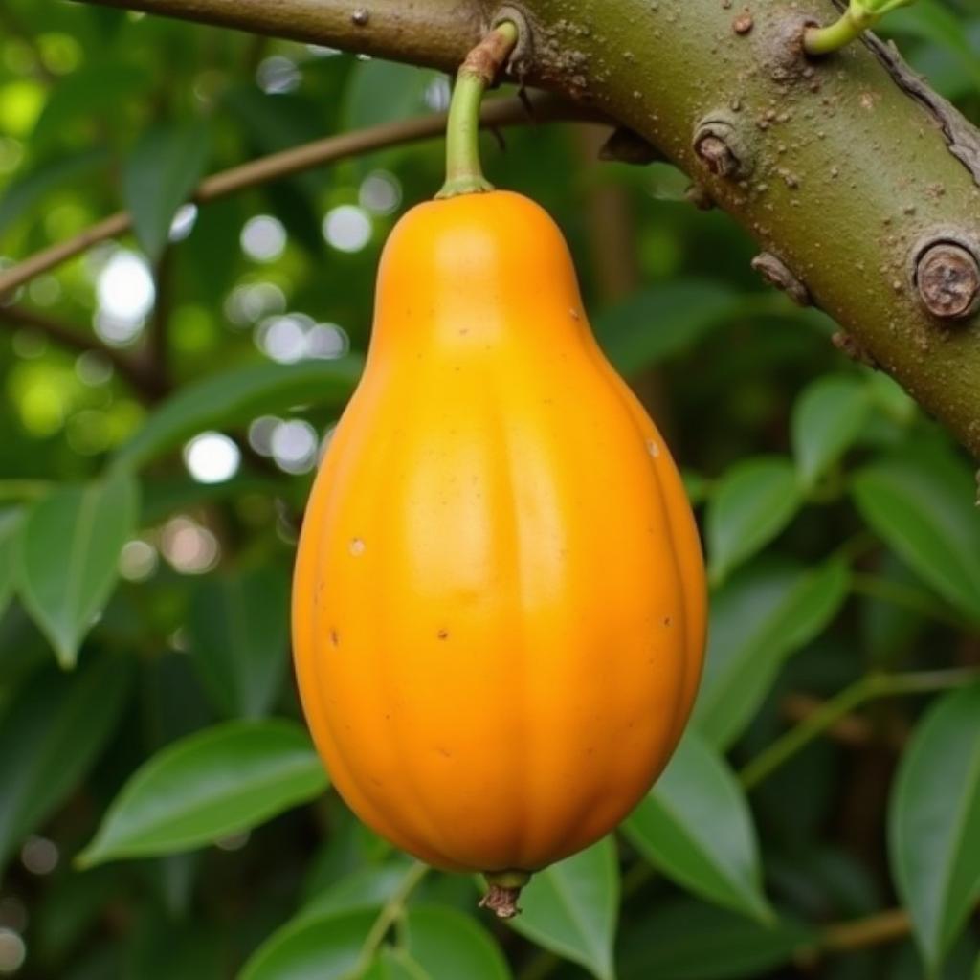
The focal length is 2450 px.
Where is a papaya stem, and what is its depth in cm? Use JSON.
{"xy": [470, 111], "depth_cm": 58.4}
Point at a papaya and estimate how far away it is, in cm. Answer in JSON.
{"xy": [494, 563], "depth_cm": 55.6}
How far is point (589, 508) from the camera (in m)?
0.562
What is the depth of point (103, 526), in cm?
84.2
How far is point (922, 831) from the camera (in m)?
0.794
